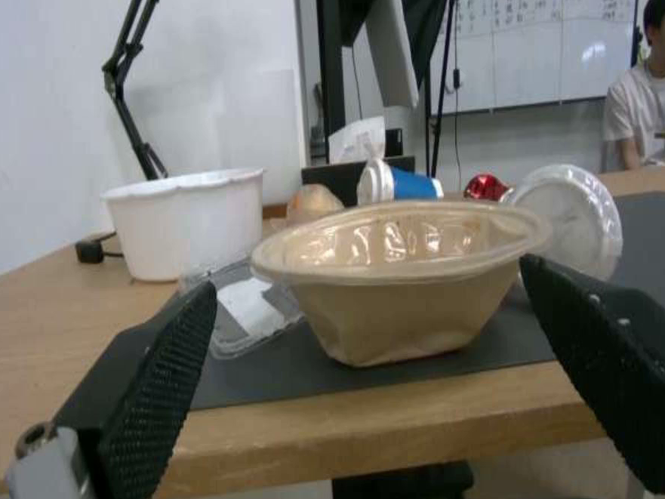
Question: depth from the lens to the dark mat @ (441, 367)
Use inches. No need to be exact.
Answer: 9 inches.

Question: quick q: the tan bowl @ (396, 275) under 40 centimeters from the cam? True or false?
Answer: True.

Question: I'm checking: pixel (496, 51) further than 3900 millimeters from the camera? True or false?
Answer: False.

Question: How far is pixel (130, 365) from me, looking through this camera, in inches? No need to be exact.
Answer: 3 inches.

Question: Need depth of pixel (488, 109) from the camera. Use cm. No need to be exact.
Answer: 248 centimeters.

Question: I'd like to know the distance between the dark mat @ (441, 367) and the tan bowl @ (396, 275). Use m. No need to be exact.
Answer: 0.08 meters.

